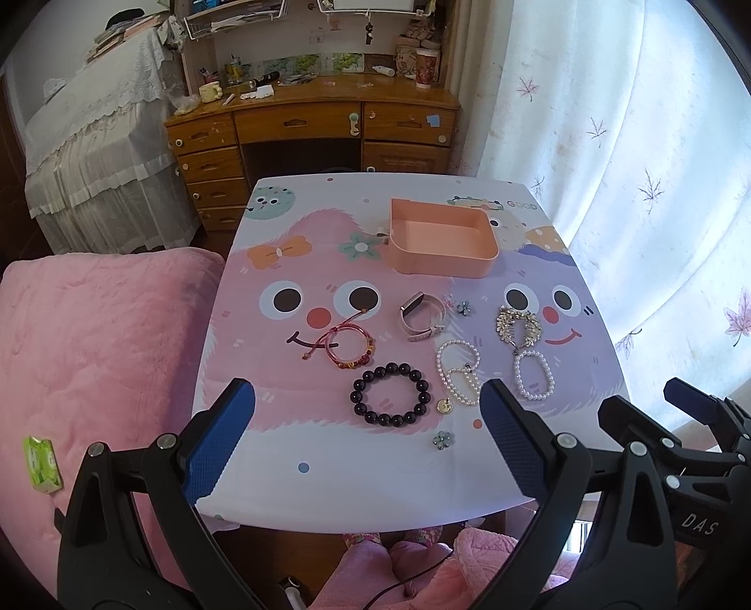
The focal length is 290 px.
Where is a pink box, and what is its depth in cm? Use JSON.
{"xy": [431, 238], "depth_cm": 50.1}
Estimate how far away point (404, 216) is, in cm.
51.6
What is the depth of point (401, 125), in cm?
92.2
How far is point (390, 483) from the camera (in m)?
0.279
